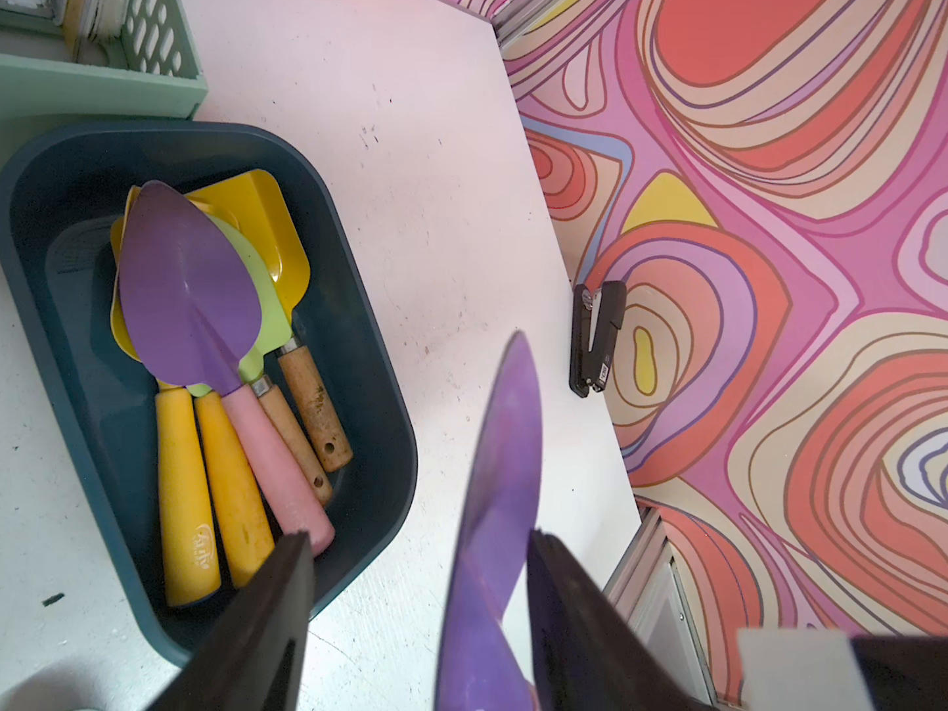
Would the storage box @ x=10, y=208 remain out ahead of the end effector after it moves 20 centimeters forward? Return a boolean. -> False
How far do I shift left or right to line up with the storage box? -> Left: 16.1 centimeters.
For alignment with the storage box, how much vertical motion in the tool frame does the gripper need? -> Up: 4.3 centimeters.
